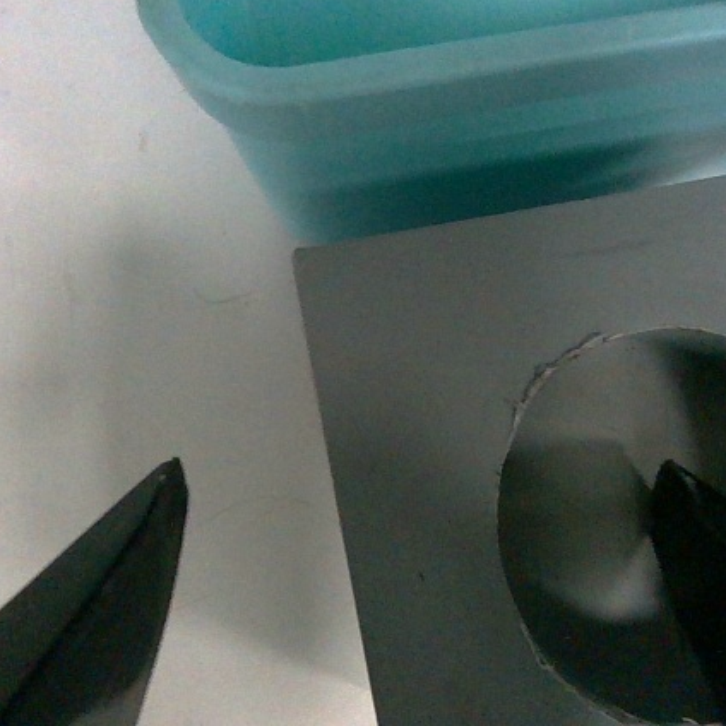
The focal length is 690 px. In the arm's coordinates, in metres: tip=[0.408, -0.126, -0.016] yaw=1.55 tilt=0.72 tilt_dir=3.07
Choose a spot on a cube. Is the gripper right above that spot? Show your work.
Cube: pixel (428, 416)
Where the gripper would land: (401, 468)
Error right in the picture ≈ 0.002 m
Error up in the picture ≈ 0.007 m
Picture right, in the arm's axes = (cos(yaw), sin(yaw)) = (cos(1.55), sin(1.55)) = (0.021, 1.000)
Picture up, in the arm's axes = (-sin(yaw), cos(yaw)) = (-1.000, 0.021)
Move = error right × picture right + error up × picture up = 0.002 × (0.021, 1.000) + 0.007 × (-1.000, 0.021) = (-0.007, 0.002) m
Target = tip + move = (0.408, -0.126) + (-0.007, 0.002) = (0.401, -0.124) m
Length of the move = √((-0.007)² + 0.002²) = 0.007 m
Lined up (within 0.02 m)? 0.007 < 0.02, so yes
